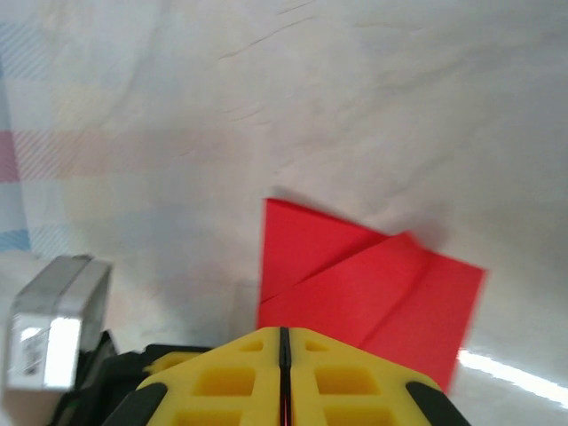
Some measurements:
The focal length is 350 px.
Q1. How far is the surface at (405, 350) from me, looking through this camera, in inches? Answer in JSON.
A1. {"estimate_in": 5.1}

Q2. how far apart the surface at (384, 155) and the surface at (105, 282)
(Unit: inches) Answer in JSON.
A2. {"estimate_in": 5.2}

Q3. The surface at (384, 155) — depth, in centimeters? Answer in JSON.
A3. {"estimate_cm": 12.5}

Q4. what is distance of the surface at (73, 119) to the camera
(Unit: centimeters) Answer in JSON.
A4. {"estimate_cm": 34.9}

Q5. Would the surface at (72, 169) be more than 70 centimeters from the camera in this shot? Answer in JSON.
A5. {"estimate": false}

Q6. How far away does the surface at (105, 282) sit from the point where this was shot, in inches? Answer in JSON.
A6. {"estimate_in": 6.2}

